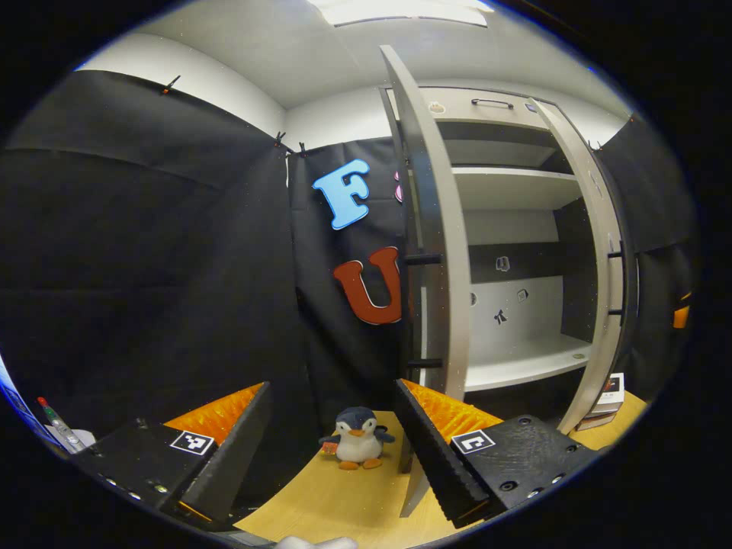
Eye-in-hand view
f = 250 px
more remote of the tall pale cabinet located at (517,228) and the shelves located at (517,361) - The tall pale cabinet.
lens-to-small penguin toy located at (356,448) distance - 51.3 cm.
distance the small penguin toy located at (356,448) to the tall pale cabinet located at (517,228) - 82.9 cm.
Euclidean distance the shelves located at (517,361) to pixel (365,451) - 47.8 cm.
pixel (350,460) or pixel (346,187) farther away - Pixel (346,187).
